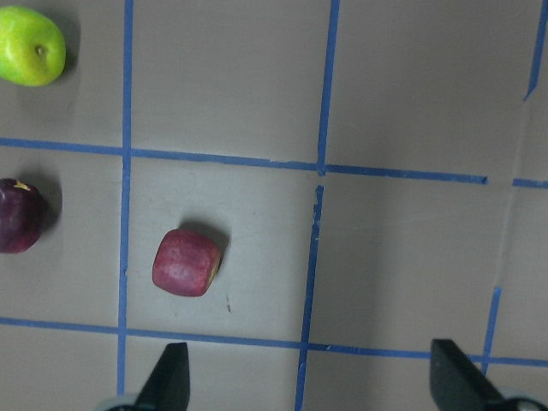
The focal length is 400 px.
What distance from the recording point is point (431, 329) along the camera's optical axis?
0.514 metres

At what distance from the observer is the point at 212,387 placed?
1.801ft

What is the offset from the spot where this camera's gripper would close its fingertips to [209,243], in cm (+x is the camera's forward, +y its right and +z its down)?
(29.8, -9.0, -1.5)

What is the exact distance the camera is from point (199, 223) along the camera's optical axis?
50.2 cm

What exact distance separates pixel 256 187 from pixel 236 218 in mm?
47

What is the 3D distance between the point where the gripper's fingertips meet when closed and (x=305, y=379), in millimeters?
418

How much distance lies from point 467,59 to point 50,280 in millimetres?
585

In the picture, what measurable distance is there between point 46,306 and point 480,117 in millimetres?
601

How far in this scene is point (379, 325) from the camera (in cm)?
51.7

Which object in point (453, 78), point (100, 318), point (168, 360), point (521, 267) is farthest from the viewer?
point (100, 318)

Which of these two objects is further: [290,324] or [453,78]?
[290,324]

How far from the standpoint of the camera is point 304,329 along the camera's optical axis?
0.523 m

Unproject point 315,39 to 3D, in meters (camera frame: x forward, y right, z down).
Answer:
(0.448, 0.044, -0.189)

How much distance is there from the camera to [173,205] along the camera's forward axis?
49.9cm

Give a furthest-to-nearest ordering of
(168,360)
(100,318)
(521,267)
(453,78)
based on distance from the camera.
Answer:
(100,318)
(521,267)
(453,78)
(168,360)

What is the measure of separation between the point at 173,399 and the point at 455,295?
46.1 cm

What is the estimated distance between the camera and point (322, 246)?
49.9 cm

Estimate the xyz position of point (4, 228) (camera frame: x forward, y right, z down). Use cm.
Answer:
(43.5, -29.8, 2.3)

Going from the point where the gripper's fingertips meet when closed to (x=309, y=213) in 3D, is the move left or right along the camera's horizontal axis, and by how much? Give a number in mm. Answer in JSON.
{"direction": "right", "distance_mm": 29}

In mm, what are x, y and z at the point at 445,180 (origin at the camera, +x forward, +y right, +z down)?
(472, 201, -32)

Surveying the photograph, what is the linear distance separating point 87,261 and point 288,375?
30.7 centimetres

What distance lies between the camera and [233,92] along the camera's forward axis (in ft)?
1.527

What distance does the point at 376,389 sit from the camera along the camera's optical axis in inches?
21.13

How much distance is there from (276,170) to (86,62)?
0.847 feet

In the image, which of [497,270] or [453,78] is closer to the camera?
[453,78]

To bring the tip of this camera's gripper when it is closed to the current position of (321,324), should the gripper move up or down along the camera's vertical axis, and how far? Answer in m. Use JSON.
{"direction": "down", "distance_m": 0.096}

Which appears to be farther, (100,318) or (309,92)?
(100,318)
